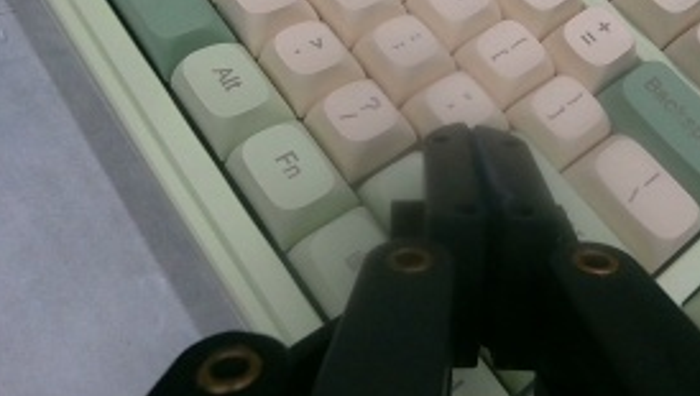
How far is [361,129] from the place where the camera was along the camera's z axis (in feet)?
0.366

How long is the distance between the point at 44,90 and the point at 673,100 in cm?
14.9

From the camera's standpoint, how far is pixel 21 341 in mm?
122

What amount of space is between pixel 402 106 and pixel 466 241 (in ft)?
0.167

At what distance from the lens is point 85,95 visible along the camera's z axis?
0.146 meters

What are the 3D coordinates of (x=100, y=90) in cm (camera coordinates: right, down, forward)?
(-5.5, -2.4, 13.0)

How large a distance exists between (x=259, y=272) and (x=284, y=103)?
3.5 cm

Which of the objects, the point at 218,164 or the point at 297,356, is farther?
the point at 218,164

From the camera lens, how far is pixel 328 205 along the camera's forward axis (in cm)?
10.7

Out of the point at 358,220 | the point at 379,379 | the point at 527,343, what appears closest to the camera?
the point at 379,379

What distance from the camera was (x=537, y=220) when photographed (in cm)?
7.4

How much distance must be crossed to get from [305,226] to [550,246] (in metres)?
0.048

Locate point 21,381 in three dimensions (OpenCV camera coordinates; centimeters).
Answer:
(-6.3, 3.5, 11.9)

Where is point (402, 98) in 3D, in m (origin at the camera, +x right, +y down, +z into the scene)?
(0.012, -0.022, 0.119)

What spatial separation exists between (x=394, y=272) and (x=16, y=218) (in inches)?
3.92

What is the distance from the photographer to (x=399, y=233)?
8.4 cm

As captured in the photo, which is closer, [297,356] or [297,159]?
[297,356]

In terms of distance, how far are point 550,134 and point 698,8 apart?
0.176 feet

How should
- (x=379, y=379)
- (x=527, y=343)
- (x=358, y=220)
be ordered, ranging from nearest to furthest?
(x=379, y=379)
(x=527, y=343)
(x=358, y=220)

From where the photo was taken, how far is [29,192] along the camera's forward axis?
135 millimetres

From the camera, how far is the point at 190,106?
119 millimetres

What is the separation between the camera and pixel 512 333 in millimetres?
78

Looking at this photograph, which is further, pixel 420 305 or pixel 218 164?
pixel 218 164
